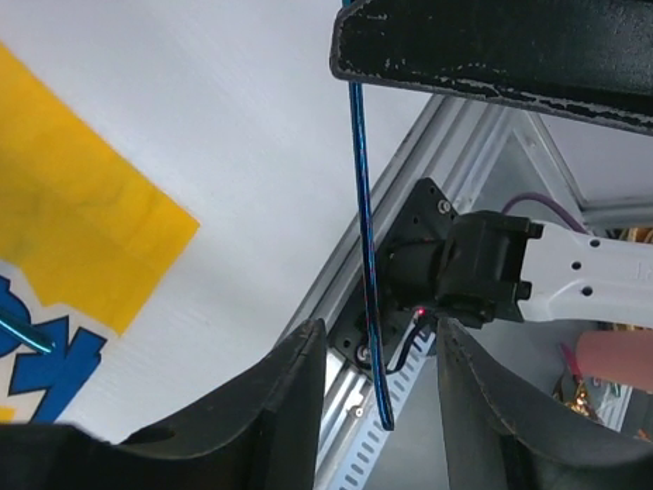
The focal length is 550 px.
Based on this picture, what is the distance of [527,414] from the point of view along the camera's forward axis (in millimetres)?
79

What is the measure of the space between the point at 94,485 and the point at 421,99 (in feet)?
1.818

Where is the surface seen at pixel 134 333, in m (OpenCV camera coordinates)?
(-0.126, 0.058, 0.372)

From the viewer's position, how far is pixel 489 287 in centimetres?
39.0

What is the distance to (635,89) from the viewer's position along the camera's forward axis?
103 mm

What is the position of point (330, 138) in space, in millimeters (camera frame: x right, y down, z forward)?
(4, -91, 480)

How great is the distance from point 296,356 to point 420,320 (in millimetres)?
436

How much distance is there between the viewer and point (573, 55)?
0.339 ft

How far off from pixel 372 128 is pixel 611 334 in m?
0.438

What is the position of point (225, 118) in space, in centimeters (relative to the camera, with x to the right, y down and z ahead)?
(-7.3, -9.3, 41.7)

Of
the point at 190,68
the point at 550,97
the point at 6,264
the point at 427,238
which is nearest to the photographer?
the point at 550,97

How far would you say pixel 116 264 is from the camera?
0.365 meters

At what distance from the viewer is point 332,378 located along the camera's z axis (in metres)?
0.471

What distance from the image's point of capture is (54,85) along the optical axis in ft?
1.136

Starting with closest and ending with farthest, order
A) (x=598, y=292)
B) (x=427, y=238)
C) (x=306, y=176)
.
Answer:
(x=598, y=292) → (x=306, y=176) → (x=427, y=238)

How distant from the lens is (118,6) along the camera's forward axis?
37.2 cm

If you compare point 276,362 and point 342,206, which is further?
point 342,206

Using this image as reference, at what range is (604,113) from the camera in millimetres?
101

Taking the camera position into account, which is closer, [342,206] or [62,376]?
[62,376]

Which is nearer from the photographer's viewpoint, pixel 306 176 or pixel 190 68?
pixel 190 68

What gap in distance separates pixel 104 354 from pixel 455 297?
246 mm

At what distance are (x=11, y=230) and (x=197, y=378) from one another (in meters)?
0.152

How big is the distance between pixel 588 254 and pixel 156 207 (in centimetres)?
29.9
